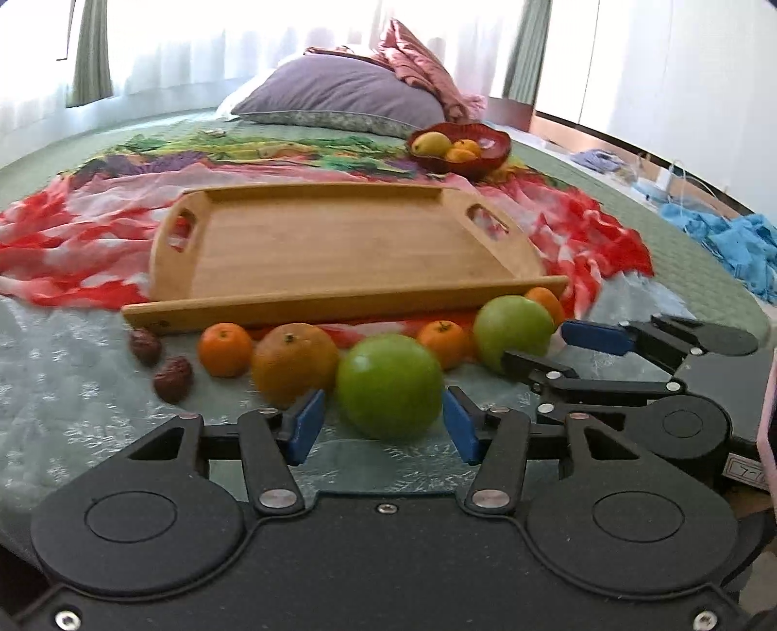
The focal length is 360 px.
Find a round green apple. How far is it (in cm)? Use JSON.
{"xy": [388, 386], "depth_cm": 17.0}
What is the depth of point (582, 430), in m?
0.083
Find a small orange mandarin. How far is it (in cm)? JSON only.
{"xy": [224, 350], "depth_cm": 19.7}
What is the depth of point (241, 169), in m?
0.521
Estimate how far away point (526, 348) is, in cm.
21.9
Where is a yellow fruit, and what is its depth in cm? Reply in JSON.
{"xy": [432, 144], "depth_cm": 64.7}
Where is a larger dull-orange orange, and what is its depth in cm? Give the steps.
Location: (293, 362)
Opposite edges: (252, 379), (336, 344)
Size in the image = sqrt((336 - 252)**2 + (379 - 344)**2) = 91 px
Real size ~ 5.0 cm
Distance from the camera = focal length * real size / size in the image = 360 * 5.0 / 91 = 19.8 cm
